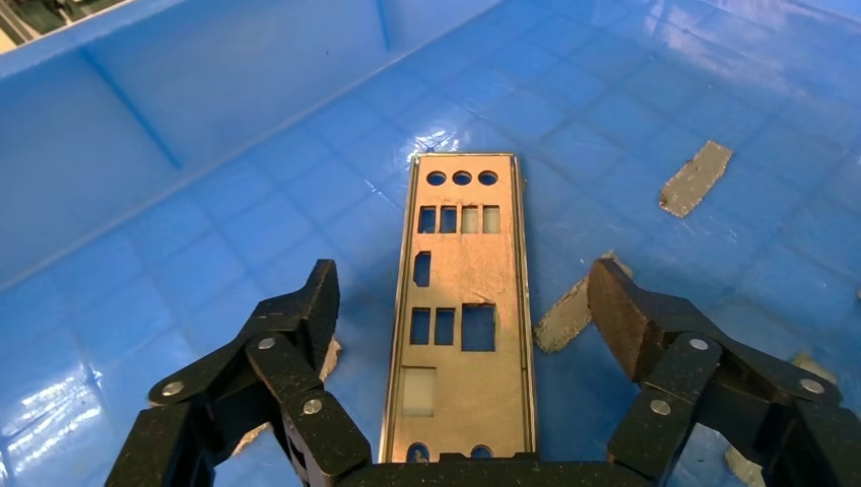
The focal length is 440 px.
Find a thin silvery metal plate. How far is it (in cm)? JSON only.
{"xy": [461, 383], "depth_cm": 16.4}
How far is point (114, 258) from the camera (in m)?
0.214
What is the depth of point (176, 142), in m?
0.221
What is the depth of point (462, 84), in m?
0.264
